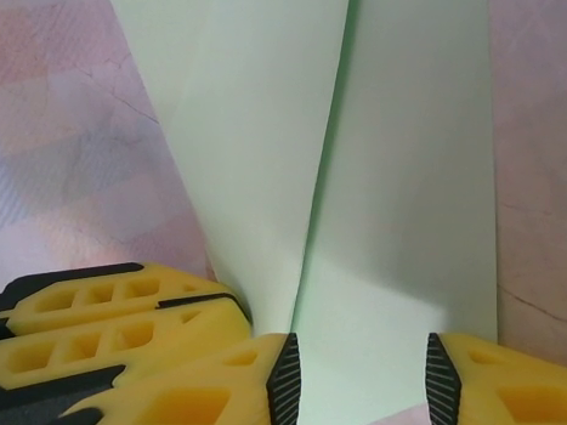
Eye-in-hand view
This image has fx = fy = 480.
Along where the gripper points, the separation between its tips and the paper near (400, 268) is 12 millimetres.
